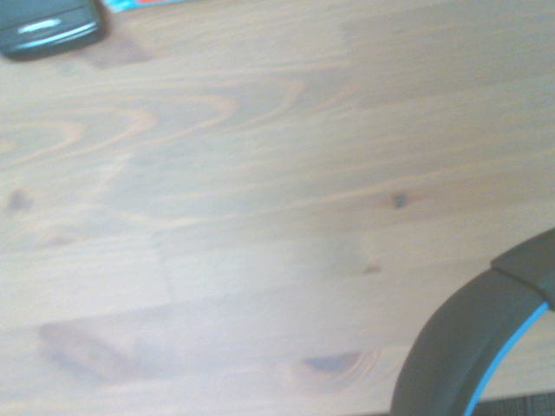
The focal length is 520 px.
> Find the depth of the dark phone at (48,25). Write numbers in words. Answer 'can't see it' if you can't see it.
Twenty-seven centimetres
> Calculate the distance from the spot at pixel (48,399) to the spot at pixel (195,356). Write numbers in words.
Nine centimetres
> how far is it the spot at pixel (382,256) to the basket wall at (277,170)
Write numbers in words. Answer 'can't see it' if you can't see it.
can't see it
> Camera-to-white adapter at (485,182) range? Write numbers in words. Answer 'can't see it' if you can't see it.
can't see it
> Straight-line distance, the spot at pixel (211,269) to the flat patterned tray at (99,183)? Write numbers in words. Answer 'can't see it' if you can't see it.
can't see it
